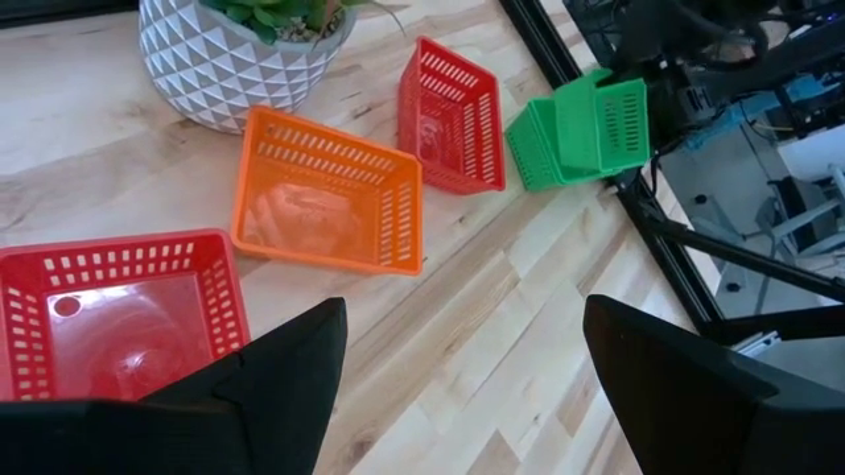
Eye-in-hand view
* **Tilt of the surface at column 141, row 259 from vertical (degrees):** 12
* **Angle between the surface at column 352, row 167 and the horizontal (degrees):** 80
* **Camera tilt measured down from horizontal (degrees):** 51
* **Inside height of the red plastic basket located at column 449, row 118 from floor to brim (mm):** 55
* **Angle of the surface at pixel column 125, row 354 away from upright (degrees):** 89
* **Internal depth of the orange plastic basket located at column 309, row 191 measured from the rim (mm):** 56
